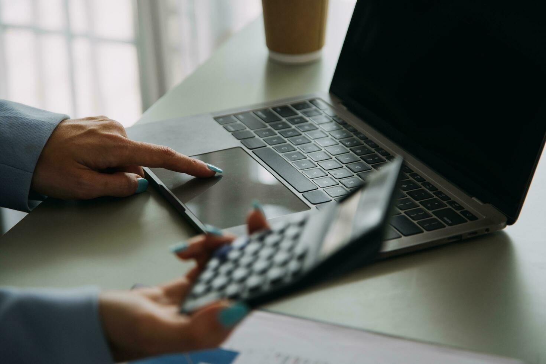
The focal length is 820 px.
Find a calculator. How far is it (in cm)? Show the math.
Location: (299, 249)
Edges: (180, 308), (393, 200)
Size in the image = sqrt((393 - 180)**2 + (308 - 200)**2) = 239 px
Physical size ~ 13.0 cm
Depth = focal length * physical size / size in the image = 820 * 13.0 / 239 = 44.6 cm
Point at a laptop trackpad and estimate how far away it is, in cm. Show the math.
Location: (231, 190)
Edges: (153, 172), (308, 207)
Size in the image = sqrt((308 - 153)**2 + (207 - 172)**2) = 159 px
Physical size ~ 11.9 cm
Depth = focal length * physical size / size in the image = 820 * 11.9 / 159 = 61.4 cm
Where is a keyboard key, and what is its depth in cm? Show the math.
Location: (284, 169)
Edges: (245, 139), (311, 190)
Size in the image = sqrt((311 - 245)**2 + (190 - 139)**2) = 83 px
Physical size ~ 6.5 cm
Depth = focal length * physical size / size in the image = 820 * 6.5 / 83 = 64.2 cm
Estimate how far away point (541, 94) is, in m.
0.558
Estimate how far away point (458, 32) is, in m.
0.628
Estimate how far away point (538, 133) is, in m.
0.558
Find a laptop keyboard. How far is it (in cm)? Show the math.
Location: (339, 162)
Edges: (214, 118), (477, 218)
Size in the image = sqrt((477 - 214)**2 + (218 - 118)**2) = 281 px
Physical size ~ 22.6 cm
Depth = focal length * physical size / size in the image = 820 * 22.6 / 281 = 66.0 cm
